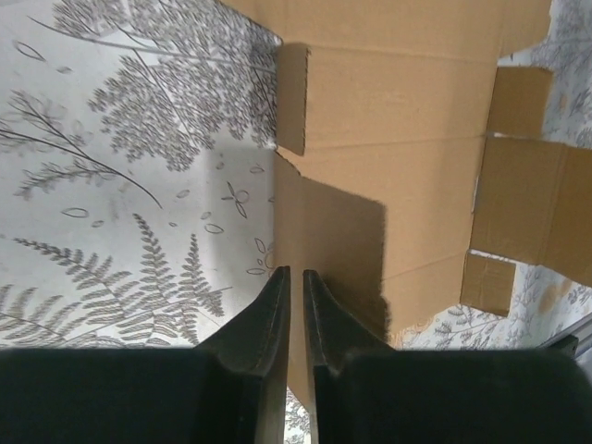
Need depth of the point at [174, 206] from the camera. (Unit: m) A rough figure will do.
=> 0.18
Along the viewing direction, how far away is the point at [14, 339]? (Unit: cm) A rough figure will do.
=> 16
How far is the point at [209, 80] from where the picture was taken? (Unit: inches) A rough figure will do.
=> 7
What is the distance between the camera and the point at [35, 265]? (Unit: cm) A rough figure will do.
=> 16
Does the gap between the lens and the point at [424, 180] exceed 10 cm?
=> Yes
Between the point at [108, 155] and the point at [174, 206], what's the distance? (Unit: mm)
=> 35
